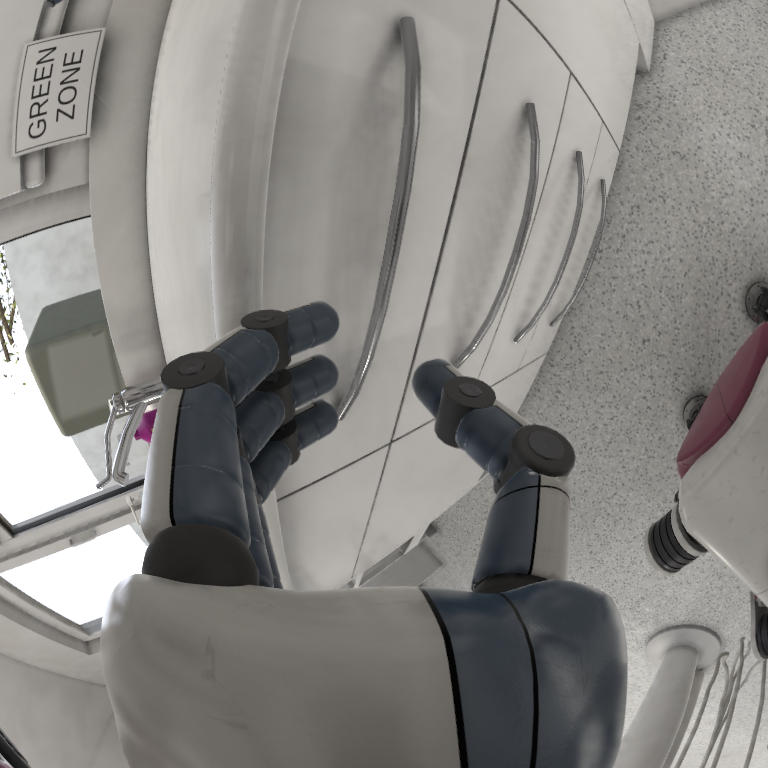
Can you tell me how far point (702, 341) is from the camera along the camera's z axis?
51.9 cm

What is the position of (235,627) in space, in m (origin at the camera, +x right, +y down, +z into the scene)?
(-0.016, 0.026, 0.026)

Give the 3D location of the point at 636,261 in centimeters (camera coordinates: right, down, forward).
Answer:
(61.4, -29.8, 59.9)

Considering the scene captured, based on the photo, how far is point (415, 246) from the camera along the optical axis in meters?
0.24

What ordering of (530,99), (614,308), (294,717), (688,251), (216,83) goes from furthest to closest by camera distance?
(614,308), (688,251), (530,99), (216,83), (294,717)

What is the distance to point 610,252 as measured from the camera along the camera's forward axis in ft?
2.11

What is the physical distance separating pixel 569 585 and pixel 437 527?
1.63m

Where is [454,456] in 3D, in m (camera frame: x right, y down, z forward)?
(0.141, 0.145, 0.641)

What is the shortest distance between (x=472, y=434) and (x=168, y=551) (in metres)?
0.09

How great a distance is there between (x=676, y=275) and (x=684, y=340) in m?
0.16

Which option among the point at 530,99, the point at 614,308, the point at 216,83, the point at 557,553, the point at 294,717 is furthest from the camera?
the point at 614,308

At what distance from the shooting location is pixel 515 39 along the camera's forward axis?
0.519ft

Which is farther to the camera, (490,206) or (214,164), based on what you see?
(490,206)

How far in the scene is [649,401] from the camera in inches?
26.24

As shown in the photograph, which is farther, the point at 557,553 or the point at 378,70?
the point at 378,70

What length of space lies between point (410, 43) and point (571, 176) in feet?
1.16

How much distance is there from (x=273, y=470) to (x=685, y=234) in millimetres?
903

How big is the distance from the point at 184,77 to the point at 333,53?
10.9 cm

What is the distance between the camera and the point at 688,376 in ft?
1.86

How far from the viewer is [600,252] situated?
664 mm

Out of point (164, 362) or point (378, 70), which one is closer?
point (378, 70)

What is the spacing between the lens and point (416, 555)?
1.58 meters

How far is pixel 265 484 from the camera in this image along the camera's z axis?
0.11m
